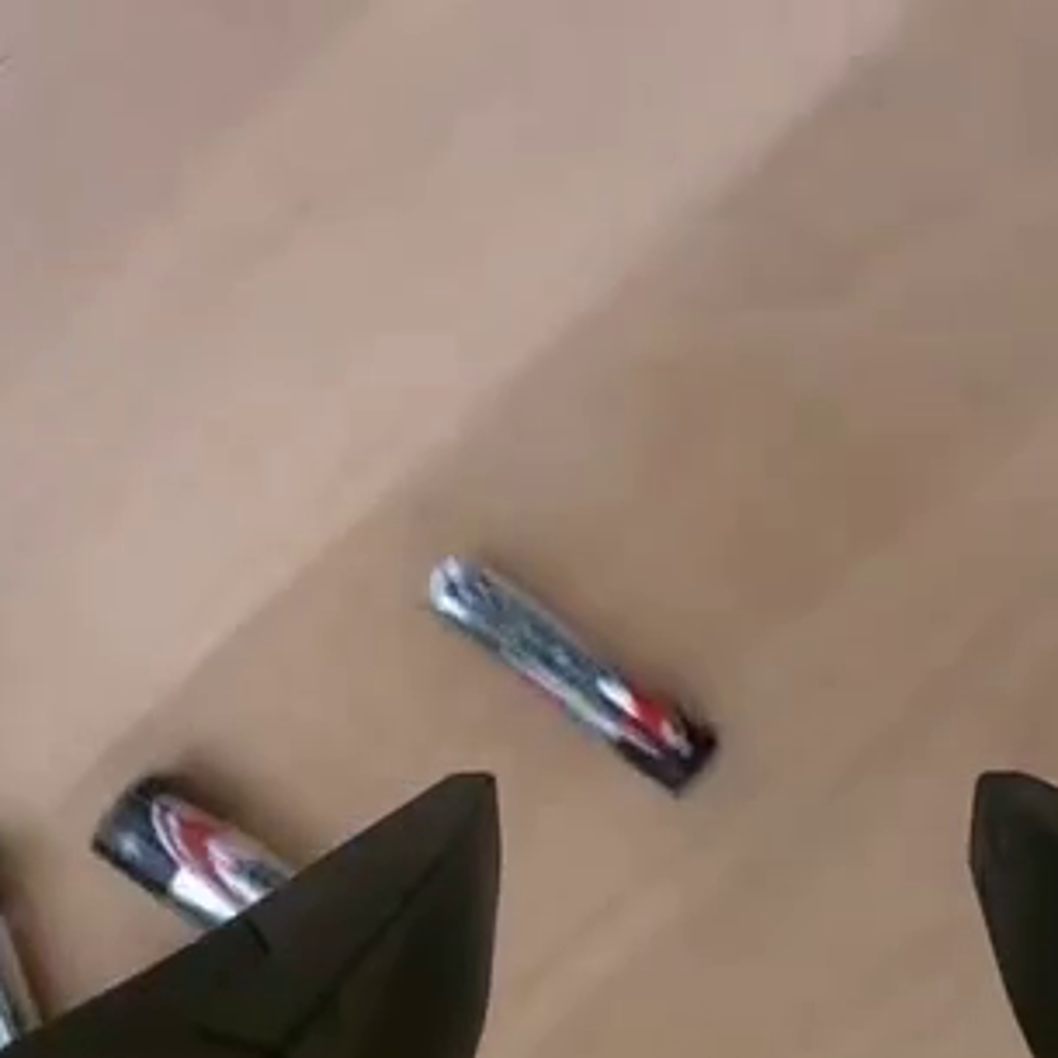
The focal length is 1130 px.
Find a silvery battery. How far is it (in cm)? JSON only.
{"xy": [164, 844], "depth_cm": 14.8}
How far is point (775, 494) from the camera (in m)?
0.139
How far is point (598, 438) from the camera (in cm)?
14.0
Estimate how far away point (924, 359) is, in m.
0.134
